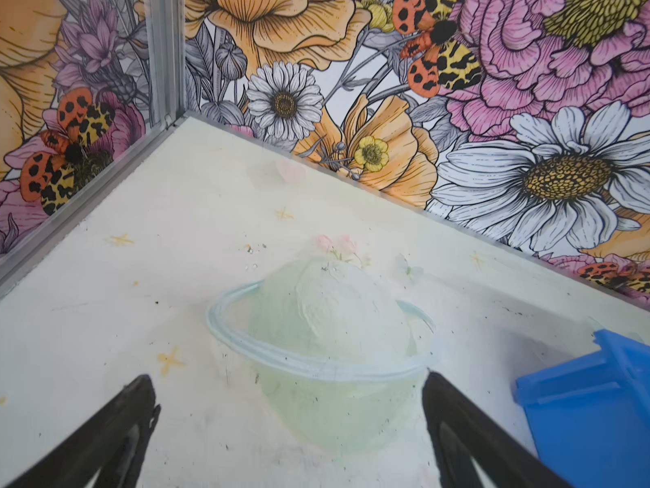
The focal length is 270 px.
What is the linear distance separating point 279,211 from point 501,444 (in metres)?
0.347

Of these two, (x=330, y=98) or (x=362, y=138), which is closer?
(x=330, y=98)

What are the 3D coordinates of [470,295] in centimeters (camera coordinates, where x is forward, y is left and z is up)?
(43.2, -20.8, -6.9)

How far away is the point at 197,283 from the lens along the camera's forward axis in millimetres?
282

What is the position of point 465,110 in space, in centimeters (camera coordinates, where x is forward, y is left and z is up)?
(42.5, -20.3, 18.3)

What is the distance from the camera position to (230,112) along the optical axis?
18.72 inches

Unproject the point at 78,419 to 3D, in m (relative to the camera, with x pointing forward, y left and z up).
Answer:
(0.188, 0.187, -0.124)

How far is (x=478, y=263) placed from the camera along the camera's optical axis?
0.485m

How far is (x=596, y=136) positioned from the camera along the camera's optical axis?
42.8 cm

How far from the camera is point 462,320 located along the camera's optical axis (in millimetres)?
394

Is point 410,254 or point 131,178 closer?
point 131,178

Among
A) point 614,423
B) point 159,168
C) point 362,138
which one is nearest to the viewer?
point 614,423

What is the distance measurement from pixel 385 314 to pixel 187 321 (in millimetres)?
230

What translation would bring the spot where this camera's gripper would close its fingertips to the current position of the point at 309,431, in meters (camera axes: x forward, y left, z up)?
(0.152, 0.002, -0.106)

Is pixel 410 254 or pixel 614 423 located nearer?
pixel 614 423

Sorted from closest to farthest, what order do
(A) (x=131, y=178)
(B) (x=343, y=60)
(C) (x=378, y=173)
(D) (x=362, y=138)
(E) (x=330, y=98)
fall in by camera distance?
1. (A) (x=131, y=178)
2. (B) (x=343, y=60)
3. (E) (x=330, y=98)
4. (D) (x=362, y=138)
5. (C) (x=378, y=173)

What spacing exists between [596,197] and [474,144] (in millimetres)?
213

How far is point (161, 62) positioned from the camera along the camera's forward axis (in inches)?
15.67

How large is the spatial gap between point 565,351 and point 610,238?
24.2 cm

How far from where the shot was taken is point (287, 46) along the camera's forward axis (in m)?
0.396

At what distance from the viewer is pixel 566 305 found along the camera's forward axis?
0.500 metres

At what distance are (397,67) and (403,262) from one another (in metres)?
0.260

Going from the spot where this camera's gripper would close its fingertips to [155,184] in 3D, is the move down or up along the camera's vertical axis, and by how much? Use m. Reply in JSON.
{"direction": "up", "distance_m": 0.121}

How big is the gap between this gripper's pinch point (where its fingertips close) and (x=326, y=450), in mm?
192

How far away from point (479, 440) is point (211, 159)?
42.4 centimetres

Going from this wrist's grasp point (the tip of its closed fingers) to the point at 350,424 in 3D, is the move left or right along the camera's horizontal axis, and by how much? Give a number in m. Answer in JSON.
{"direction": "right", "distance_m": 0.034}

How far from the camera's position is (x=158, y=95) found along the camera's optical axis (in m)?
0.430
